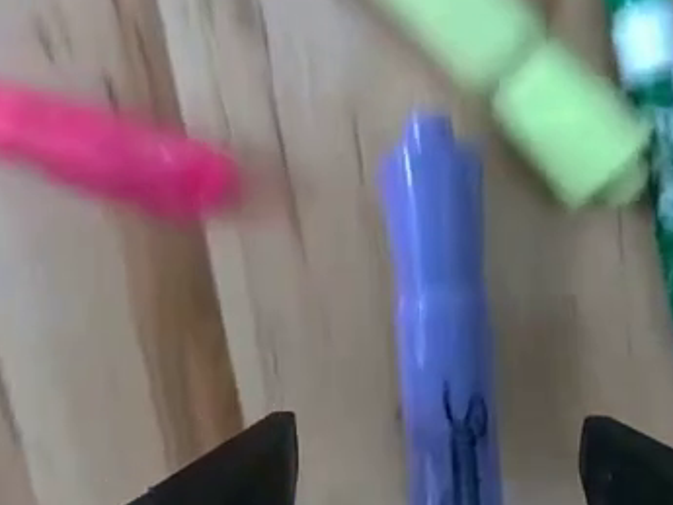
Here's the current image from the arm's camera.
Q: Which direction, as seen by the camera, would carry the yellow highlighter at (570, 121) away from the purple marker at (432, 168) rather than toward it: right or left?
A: right
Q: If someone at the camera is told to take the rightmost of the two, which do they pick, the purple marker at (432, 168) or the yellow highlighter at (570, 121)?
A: the yellow highlighter
